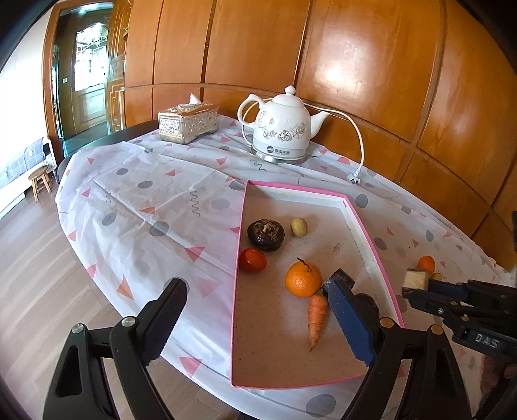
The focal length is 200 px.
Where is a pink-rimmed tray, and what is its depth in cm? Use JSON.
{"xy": [271, 356], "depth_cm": 15.7}
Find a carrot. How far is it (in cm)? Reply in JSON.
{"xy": [318, 304], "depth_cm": 18.5}
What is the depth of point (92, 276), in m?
0.203
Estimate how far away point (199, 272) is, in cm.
21.8
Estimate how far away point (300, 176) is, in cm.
41.3
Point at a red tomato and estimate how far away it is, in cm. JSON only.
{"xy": [252, 260], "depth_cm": 21.4}
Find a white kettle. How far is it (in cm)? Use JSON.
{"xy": [284, 127], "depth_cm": 41.7}
